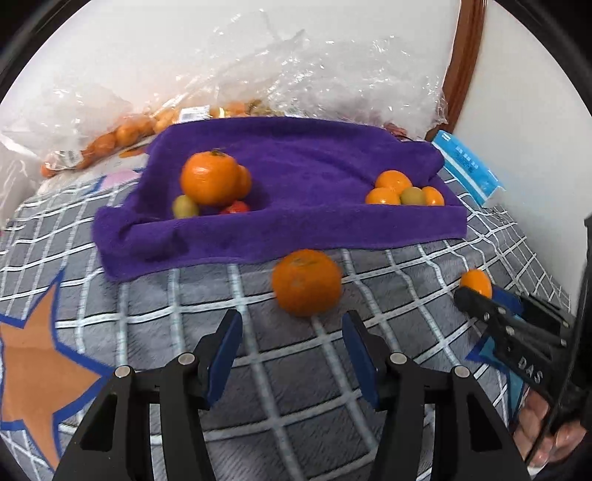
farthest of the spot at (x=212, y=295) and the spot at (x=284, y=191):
The spot at (x=284, y=191).
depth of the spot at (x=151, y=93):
0.265 m.
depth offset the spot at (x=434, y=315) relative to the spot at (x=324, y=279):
0.022 m.
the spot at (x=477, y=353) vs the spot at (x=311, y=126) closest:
The spot at (x=477, y=353).
